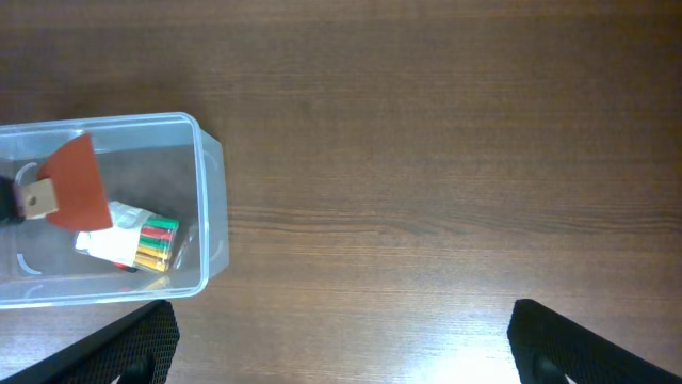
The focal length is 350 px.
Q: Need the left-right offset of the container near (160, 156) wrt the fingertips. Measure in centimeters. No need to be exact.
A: left: 23
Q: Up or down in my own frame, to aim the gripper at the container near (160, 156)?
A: down
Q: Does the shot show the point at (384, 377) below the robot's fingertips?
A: yes
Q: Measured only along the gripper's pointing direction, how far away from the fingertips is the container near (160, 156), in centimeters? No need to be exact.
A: 36
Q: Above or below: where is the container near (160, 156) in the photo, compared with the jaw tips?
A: above
